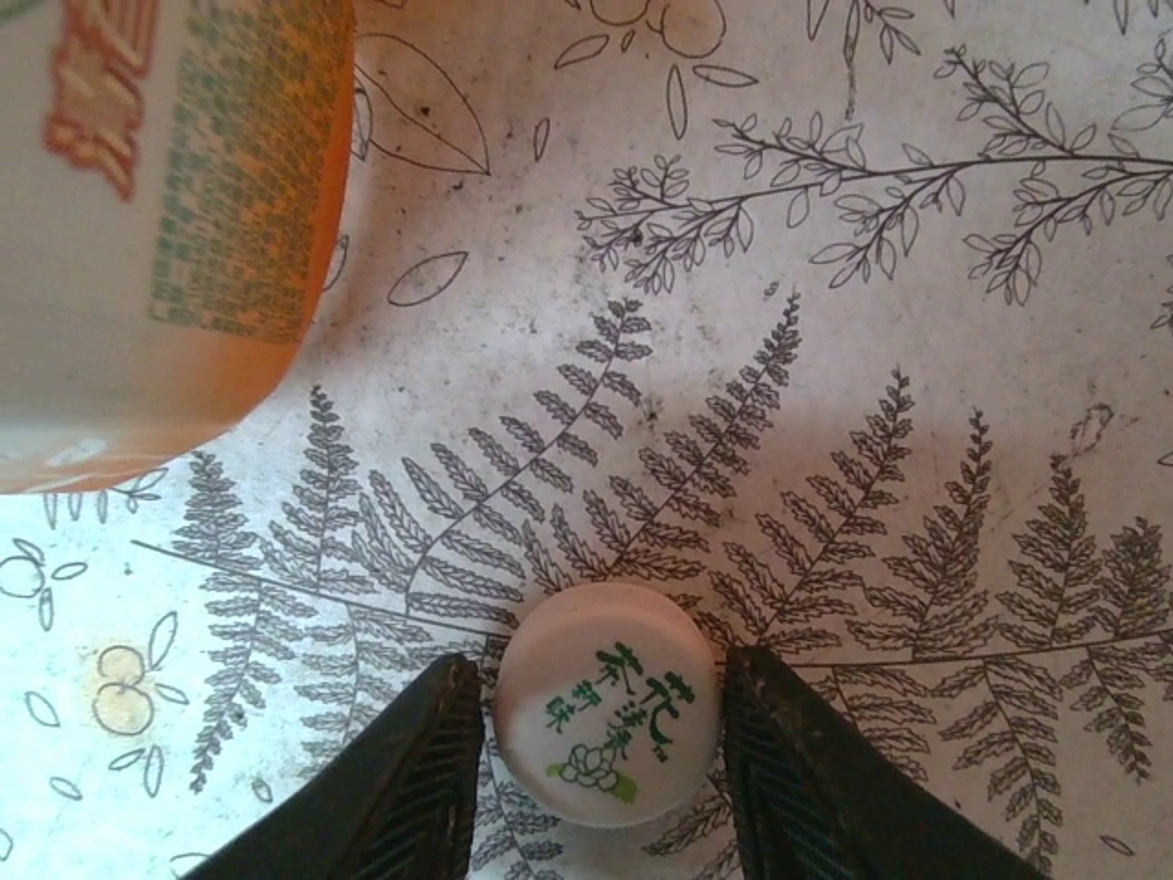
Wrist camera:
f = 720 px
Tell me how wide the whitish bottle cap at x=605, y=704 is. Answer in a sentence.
The true width of the whitish bottle cap at x=605, y=704 is 2.9 centimetres.
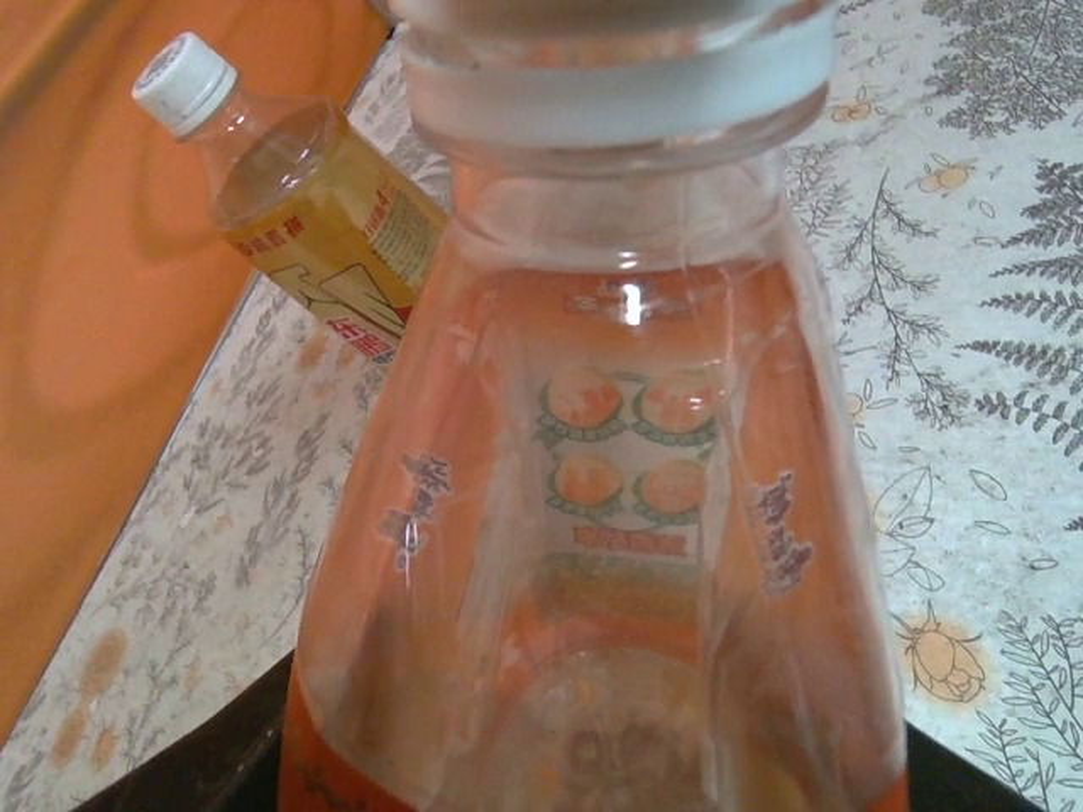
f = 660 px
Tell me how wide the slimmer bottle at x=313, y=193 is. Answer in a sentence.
The true width of the slimmer bottle at x=313, y=193 is 6.2 centimetres.
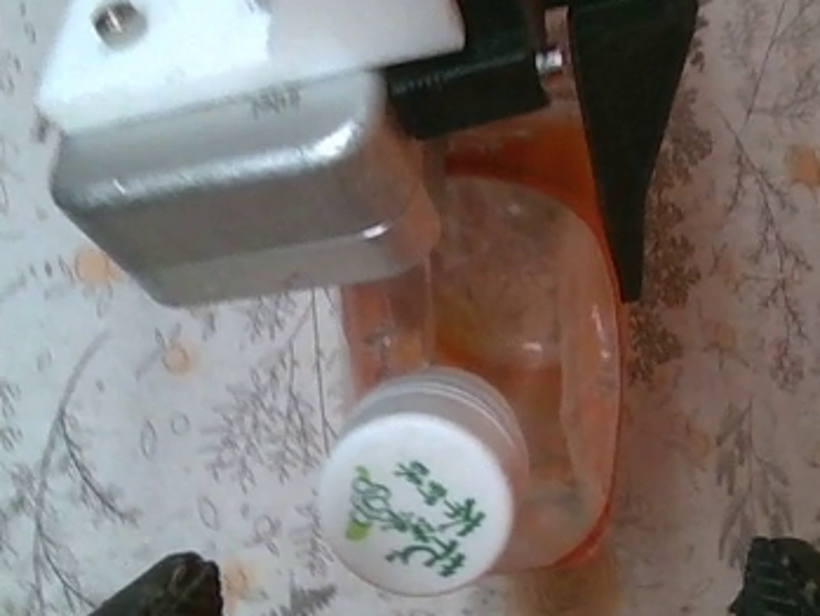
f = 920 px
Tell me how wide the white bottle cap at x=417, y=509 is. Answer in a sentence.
The true width of the white bottle cap at x=417, y=509 is 2.7 centimetres.
